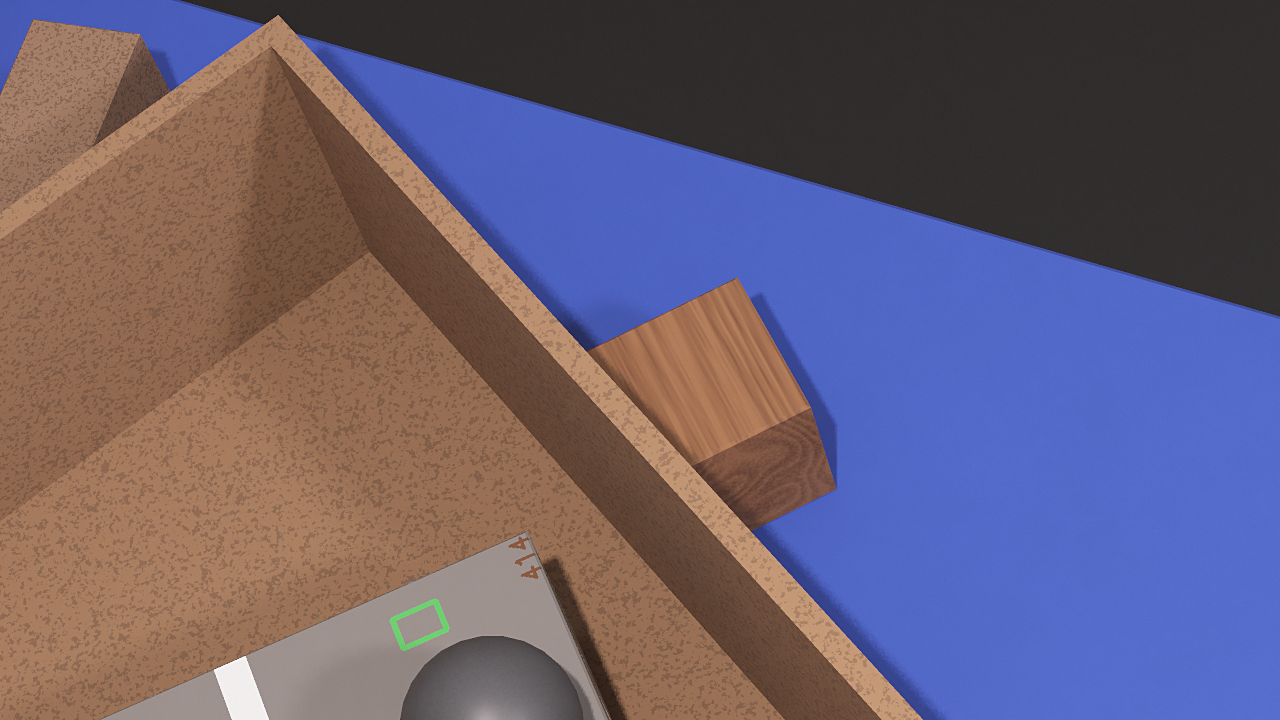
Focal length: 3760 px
How far off is the block located at (724, 402) from pixel (383, 154) in mm? Number only.

125

distance from pixel (185, 512) to pixel (718, 575) in mm? Number only.

217

I'd like to know which is nearer the camera: pixel (571, 230) or pixel (718, 575).

pixel (718, 575)

